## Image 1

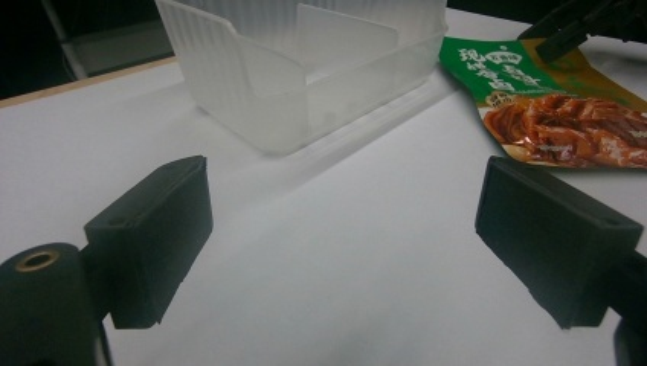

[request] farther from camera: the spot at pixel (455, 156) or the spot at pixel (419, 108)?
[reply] The spot at pixel (419, 108) is further away.
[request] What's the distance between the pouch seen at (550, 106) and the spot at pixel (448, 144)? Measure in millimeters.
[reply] About 98 mm apart.
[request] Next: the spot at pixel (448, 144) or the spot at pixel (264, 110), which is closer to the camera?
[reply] It looks like the spot at pixel (264, 110) is nearer.
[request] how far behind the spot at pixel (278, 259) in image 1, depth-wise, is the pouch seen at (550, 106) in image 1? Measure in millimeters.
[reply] The pouch seen at (550, 106) in image 1 is farther by 100 mm.
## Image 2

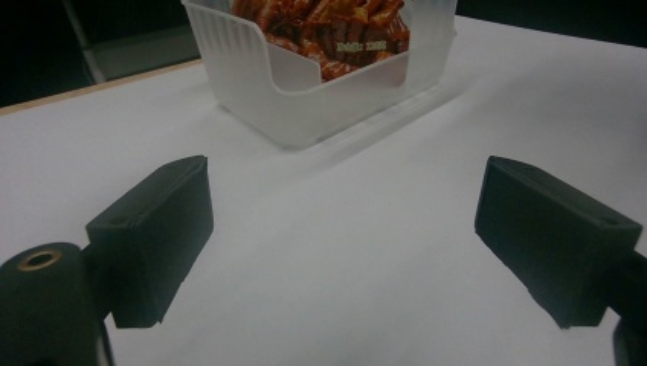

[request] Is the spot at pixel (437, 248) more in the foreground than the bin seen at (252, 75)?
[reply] Yes.
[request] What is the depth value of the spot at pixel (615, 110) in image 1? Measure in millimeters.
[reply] 271 mm or so.
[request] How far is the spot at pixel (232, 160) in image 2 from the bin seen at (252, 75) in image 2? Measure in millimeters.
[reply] 66 mm or so.
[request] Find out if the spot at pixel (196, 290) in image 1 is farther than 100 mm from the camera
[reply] Yes.
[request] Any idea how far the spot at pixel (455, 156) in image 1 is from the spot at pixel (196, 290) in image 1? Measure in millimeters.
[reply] 199 mm
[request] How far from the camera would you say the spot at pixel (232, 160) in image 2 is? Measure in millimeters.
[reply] Depth: 255 mm.
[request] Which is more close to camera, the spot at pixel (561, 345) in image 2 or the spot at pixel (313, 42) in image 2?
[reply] Looks like the spot at pixel (561, 345) in image 2.
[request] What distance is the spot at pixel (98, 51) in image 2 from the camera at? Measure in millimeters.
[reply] It's roughly 1501 mm from the lens.
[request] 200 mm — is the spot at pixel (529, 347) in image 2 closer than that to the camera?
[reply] Yes.
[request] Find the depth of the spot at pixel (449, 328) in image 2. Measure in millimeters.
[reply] Approximately 148 mm.
